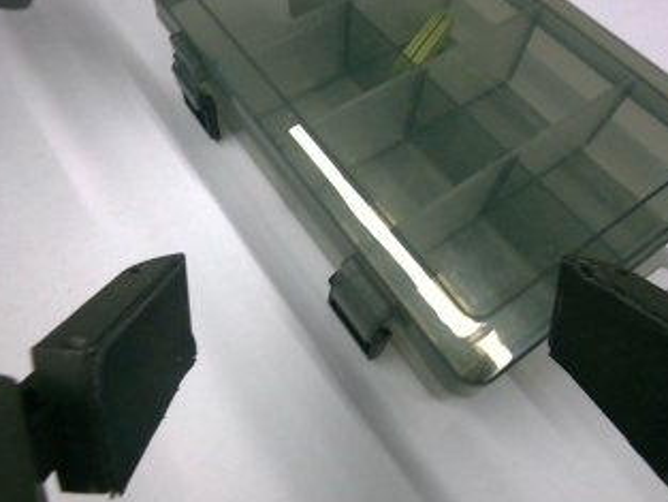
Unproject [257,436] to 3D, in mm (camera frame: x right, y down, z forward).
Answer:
(-26, 63, 156)

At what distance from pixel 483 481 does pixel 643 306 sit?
0.104m

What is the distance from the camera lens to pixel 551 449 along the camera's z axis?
0.155m

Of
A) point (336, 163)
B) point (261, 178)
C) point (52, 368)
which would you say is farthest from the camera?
point (261, 178)

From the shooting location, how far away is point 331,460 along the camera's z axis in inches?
6.05

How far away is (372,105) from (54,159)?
0.143 meters

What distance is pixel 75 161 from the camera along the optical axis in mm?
204

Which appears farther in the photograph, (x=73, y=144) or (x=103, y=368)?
(x=73, y=144)

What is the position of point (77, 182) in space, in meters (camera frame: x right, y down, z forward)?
(-0.111, -0.030, 0.199)

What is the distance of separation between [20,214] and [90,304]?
152mm

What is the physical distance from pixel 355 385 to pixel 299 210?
7.0 centimetres

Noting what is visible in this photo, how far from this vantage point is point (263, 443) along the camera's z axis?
15.6 centimetres

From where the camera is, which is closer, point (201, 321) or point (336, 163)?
point (336, 163)

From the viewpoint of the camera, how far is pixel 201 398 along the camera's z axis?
162 mm

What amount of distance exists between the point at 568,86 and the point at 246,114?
140 millimetres

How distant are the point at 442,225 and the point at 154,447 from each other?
126 millimetres

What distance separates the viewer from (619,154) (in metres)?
0.195

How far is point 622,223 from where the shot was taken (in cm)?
14.0

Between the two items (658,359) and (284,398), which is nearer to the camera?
(658,359)

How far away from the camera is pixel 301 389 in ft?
0.536

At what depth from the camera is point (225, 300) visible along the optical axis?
177 millimetres

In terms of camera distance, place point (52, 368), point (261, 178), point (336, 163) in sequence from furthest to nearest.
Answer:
point (261, 178) > point (336, 163) > point (52, 368)

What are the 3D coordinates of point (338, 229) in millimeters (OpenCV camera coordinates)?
(1, -6, 141)
